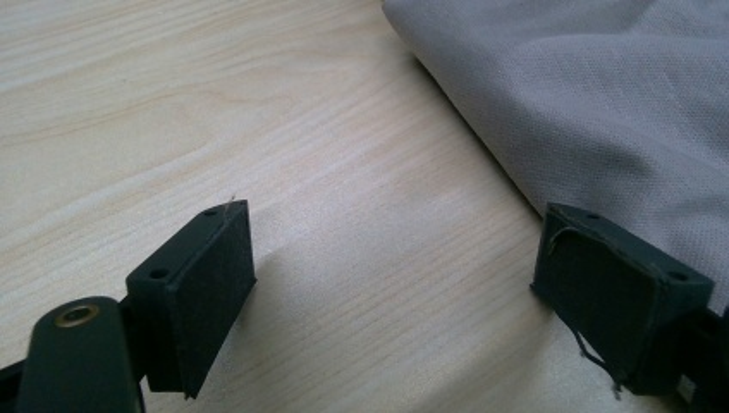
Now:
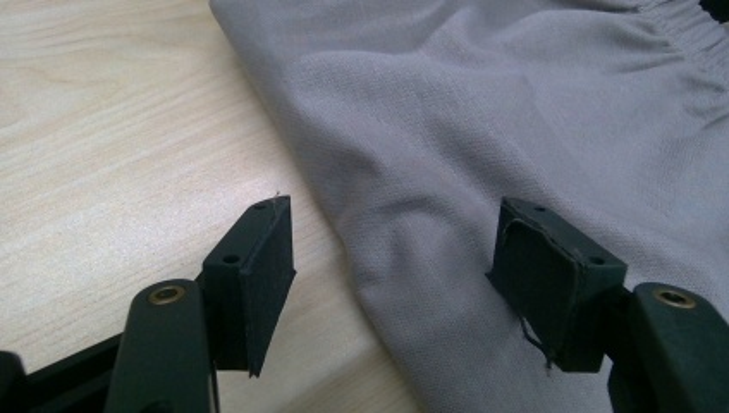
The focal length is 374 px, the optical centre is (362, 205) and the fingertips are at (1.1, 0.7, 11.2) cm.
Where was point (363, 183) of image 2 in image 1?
[623, 185]
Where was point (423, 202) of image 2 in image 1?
[712, 203]
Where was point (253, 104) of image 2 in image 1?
[433, 109]
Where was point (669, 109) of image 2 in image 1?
out of view
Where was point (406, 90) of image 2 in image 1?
[654, 72]
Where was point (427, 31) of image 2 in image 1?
[636, 8]
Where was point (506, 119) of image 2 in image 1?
out of view
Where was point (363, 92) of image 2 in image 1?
[597, 79]
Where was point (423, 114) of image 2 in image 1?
[679, 99]
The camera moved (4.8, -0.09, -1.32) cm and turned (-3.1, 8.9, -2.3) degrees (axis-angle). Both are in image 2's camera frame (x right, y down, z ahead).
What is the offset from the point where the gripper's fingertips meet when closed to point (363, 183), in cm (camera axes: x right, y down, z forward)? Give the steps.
Match in image 1: (623, 185)
Lens distortion: small
Corrected for the turn = (623, 185) rotated by (3.1, -8.9, 2.3) degrees = (546, 176)
Disparity in x = 546 - 363 = 183 px
Pixels from centre = 546 - 362 = 184 px
Depth = (focal length * move right - pixels from centre * move ahead) / disparity = (374 * 4.8 - 184 * (-1.32)) / 183 = (1795.2 - (-242.88)) / 183 = 2038.08 / 183 = 11.1 cm
Right of the camera = (x - centre x) * depth / focal length = (363 - 362) * 11.1 / 374 = 0.0 cm
Down from the camera = (y - centre y) * depth / focal length = (183 - 205) * 11.1 / 374 = -0.7 cm
Offset = (right, down, depth) - fingertips = (0.0, -0.7, 11.1) - (1.1, 0.7, 11.2) = (-1.1, -1.4, -0.1) cm
Would the fingertips close on that exact spot? maybe
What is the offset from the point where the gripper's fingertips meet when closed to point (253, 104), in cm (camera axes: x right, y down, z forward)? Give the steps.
Match in image 1: (433, 109)
Lens distortion: small
Corrected for the turn = (433, 109) rotated by (3.1, -8.9, 2.3) degrees = (379, 91)
Disparity in x = 379 - 253 = 126 px
Pixels from centre = 379 - 362 = 17 px
Depth = (focal length * move right - pixels from centre * move ahead) / disparity = (374 * 4.8 - 17 * (-1.32)) / 126 = (1795.2 - (-22.44)) / 126 = 1817.64 / 126 = 14.4 cm
Right of the camera = (x - centre x) * depth / focal length = (253 - 362) * 14.4 / 374 = -4.2 cm
Down from the camera = (y - centre y) * depth / focal length = (104 - 205) * 14.4 / 374 = -3.9 cm
Offset = (right, down, depth) - fingertips = (-4.2, -3.9, 14.4) - (1.1, 0.7, 11.2) = (-5.3, -4.6, 3.2) cm
Would the fingertips close on that exact spot? no
